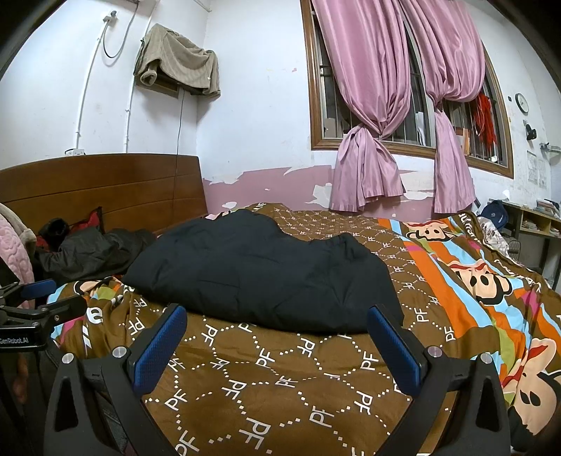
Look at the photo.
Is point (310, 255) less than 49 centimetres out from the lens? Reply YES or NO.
YES
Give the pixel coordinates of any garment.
(266, 270)
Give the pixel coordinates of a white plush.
White plush not visible
